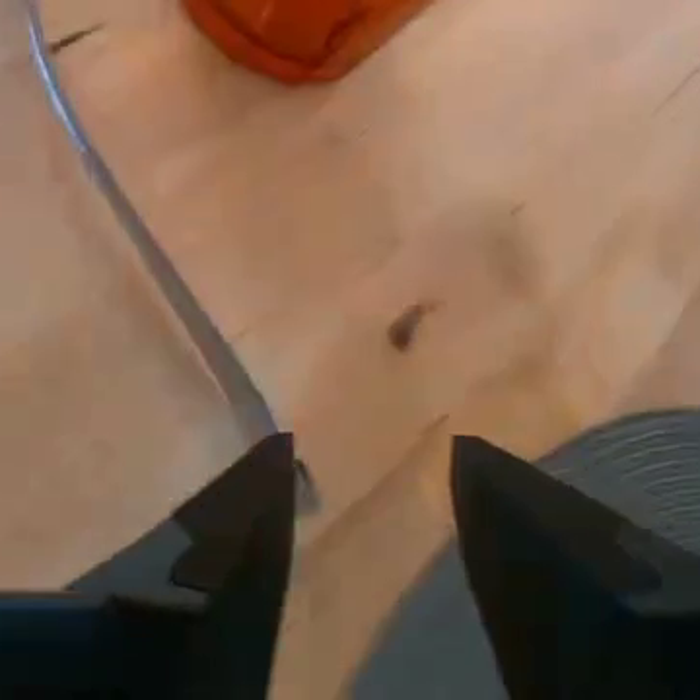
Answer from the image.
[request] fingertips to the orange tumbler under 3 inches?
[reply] No.
